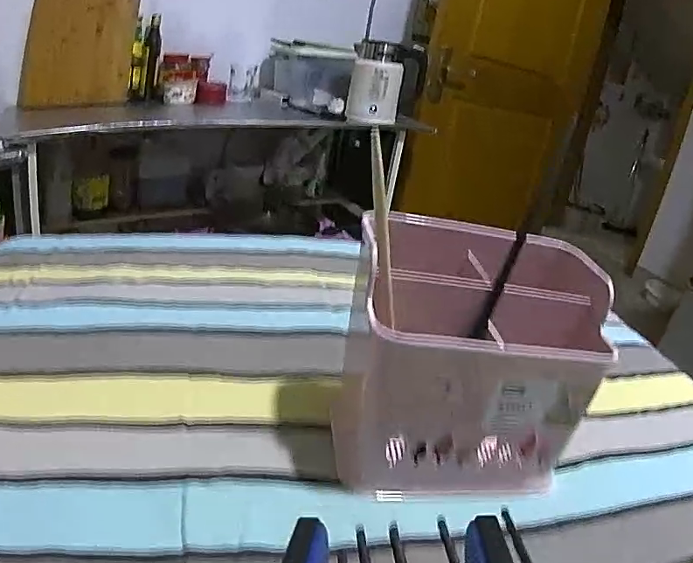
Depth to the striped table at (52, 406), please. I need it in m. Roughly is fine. 0.32 m
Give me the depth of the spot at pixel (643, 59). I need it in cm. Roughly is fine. 330 cm
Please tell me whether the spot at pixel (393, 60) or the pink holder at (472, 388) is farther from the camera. the spot at pixel (393, 60)
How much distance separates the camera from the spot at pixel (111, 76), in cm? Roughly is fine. 137 cm
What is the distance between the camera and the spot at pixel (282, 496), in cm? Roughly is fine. 29 cm
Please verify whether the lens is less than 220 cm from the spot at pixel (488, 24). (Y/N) Y
